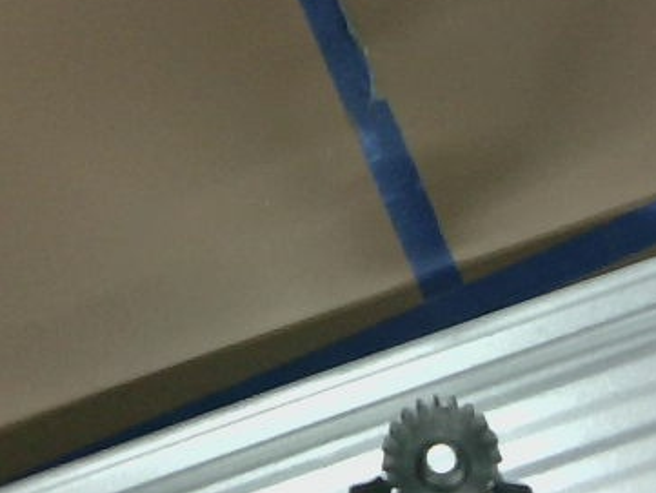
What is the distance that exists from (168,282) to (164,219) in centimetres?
1.6

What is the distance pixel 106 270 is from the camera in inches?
8.35

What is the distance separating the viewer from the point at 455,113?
0.202 m

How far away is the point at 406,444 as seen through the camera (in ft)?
0.533

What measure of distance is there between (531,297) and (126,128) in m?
0.108

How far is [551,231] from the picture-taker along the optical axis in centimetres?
20.7

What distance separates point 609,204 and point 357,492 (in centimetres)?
9.8

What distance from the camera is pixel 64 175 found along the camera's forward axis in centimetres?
20.8

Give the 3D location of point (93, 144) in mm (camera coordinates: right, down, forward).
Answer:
(-56, -24, 206)

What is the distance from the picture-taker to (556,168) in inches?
8.03

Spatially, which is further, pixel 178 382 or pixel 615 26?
pixel 178 382

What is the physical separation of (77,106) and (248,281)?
5.8cm

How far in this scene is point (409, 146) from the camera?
0.204 meters

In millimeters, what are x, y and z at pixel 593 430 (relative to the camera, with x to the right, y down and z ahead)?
(69, 48, 216)

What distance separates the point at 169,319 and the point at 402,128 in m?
0.075

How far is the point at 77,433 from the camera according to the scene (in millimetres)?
221

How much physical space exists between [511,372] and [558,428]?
2.0 cm

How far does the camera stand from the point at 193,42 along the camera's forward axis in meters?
0.200

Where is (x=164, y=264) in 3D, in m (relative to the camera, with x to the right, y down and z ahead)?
(-0.040, 0.004, 0.211)
